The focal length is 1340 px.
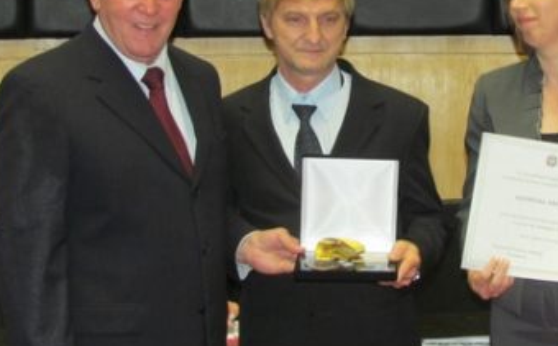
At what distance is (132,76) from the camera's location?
2.37 metres

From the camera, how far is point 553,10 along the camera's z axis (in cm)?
252

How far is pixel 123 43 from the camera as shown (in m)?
2.36

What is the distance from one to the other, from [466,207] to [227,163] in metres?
0.48

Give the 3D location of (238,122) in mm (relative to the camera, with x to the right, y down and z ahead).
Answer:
(-78, -100, 2631)

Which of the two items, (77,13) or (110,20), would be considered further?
(77,13)

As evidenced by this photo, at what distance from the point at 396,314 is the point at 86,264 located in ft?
2.06

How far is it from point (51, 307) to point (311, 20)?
747 mm

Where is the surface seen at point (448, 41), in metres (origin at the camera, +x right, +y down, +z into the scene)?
(0.60, -0.46, 4.66)

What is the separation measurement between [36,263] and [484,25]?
273 cm

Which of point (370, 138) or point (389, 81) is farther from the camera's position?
point (389, 81)

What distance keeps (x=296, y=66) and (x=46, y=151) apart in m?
0.57

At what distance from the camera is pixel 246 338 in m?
2.60

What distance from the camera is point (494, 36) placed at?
15.2ft

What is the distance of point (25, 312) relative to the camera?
222cm

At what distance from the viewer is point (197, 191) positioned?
2.38 meters

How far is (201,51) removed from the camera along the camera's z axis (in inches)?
184

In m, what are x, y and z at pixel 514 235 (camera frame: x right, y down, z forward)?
(0.44, 0.12, 2.49)

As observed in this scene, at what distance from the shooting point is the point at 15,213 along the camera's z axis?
2.23 m

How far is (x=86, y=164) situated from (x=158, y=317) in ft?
0.96

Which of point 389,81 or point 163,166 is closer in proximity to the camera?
point 163,166
